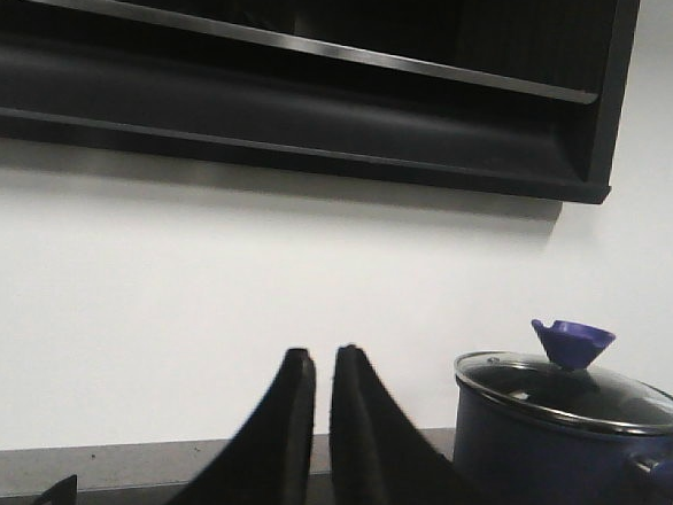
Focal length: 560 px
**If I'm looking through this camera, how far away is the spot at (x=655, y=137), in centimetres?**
78.4 centimetres

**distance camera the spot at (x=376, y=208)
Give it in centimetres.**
66.1 centimetres

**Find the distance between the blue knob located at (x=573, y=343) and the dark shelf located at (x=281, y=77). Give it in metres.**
0.372 metres

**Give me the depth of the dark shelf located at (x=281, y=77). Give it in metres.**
0.579 metres

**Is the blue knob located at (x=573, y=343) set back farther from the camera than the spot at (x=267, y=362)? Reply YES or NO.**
NO

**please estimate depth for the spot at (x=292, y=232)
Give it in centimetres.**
63.1 centimetres

